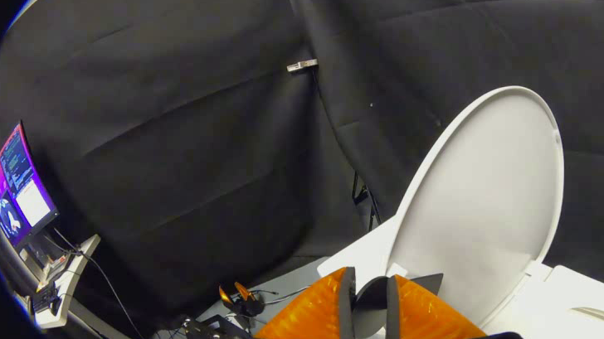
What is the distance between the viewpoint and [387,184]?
1.06 metres

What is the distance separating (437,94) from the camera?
0.64 metres

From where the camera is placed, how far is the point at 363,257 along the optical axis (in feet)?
1.32

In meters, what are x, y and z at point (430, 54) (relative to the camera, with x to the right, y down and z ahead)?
(0.314, -0.349, 0.589)

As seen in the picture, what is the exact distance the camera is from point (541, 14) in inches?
10.81

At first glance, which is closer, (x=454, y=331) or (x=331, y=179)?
(x=454, y=331)

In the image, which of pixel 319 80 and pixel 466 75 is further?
pixel 319 80

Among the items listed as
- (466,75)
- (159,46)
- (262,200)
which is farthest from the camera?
(262,200)

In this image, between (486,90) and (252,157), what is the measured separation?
772 mm

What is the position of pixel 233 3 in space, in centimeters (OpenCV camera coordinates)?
(-27.1, -60.8, 72.1)

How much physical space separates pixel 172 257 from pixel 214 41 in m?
0.89

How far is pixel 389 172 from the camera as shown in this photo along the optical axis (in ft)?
3.39

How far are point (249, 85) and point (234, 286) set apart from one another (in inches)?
38.84

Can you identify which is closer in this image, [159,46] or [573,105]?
[573,105]

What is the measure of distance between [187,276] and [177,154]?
1.909 ft

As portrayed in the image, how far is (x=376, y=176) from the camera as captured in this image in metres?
1.06

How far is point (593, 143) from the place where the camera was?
0.30 m

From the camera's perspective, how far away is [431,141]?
0.76 m

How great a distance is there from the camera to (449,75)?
573 mm

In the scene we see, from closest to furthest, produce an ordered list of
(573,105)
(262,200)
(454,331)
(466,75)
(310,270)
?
1. (454,331)
2. (573,105)
3. (466,75)
4. (262,200)
5. (310,270)

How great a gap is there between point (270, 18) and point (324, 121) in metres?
0.49

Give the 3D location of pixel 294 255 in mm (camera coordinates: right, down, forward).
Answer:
(-57, 486, 1295)

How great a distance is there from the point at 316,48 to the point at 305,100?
0.729 ft
